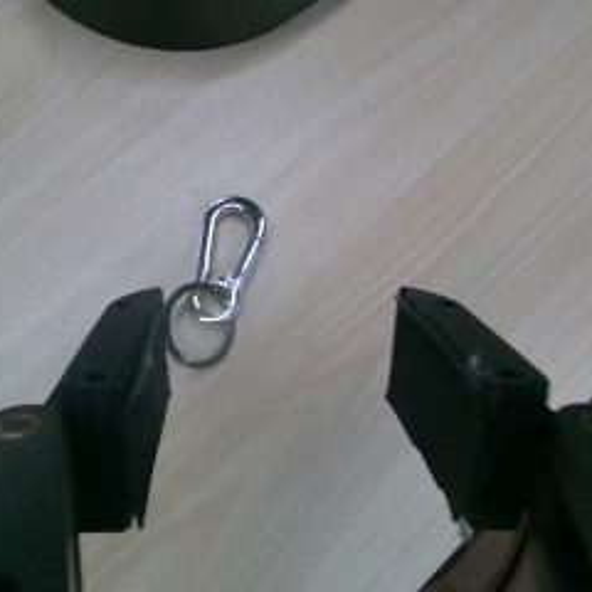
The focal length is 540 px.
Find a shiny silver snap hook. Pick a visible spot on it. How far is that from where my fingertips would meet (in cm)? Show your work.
Where the fingertips would meet: pixel (275, 331), depth ≈ 11.4 cm
Shiny silver snap hook: pixel (235, 205), depth ≈ 20.0 cm
Forward = object depth - fingertip depth = 20.0 - 11.4 = 8.6 cm
Right of the fingertips ≈ -0.7 cm
Down from the fingertips ≈ -4.1 cm
Total distance = sqrt(forward^2 + right^2 + down^2) = sqrt(8.6^2 + (-0.7)^2 + (-4.1)^2) = 9.6 cm
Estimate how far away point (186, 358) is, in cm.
19.2
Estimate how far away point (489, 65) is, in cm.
22.3
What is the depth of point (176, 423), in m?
0.188
